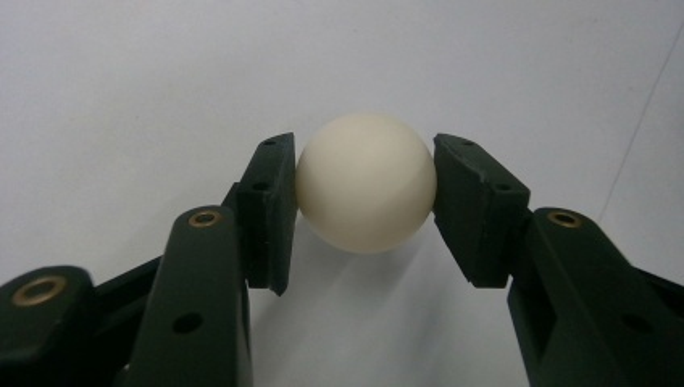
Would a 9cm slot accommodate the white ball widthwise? Yes
